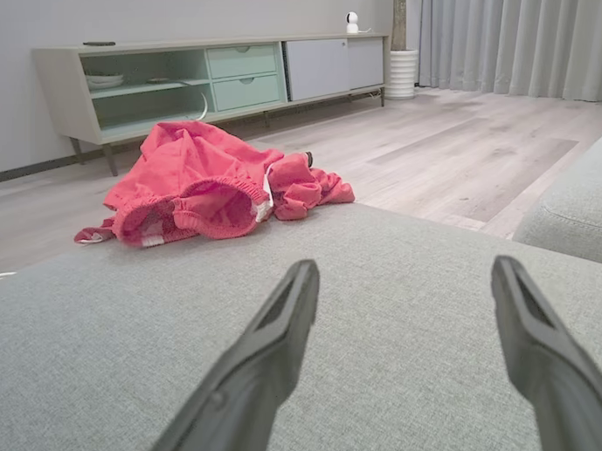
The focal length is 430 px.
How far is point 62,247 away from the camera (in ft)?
4.731

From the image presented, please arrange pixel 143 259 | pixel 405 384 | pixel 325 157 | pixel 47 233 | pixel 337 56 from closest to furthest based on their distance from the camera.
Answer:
pixel 405 384 < pixel 143 259 < pixel 47 233 < pixel 325 157 < pixel 337 56

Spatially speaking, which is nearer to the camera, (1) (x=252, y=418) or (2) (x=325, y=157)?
(1) (x=252, y=418)

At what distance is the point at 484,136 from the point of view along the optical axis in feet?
7.388

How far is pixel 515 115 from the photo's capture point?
8.813 feet

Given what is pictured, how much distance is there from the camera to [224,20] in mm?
2585

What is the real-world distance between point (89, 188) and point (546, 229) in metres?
1.799

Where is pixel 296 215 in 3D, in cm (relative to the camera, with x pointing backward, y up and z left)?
(-49.0, 1.1, 0.4)

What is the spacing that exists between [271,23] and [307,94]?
1.758 feet

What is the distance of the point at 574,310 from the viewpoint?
0.904 ft

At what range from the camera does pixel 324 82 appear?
2.732 meters

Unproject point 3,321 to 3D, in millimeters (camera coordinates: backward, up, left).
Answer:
(-388, -76, 230)

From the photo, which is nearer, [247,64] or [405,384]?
[405,384]

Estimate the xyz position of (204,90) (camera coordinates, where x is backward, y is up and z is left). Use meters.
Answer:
(-2.258, 0.657, 0.451)

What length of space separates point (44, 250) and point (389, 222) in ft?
4.169

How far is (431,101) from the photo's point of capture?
132.14 inches

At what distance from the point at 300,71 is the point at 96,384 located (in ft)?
8.110

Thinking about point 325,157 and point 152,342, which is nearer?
point 152,342

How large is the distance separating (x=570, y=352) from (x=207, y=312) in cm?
30.0

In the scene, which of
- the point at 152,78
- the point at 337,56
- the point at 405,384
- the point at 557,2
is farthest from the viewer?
the point at 557,2

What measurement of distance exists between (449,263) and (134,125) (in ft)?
6.482

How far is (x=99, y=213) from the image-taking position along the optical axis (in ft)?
5.474

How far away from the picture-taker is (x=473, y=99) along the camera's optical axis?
131.54 inches
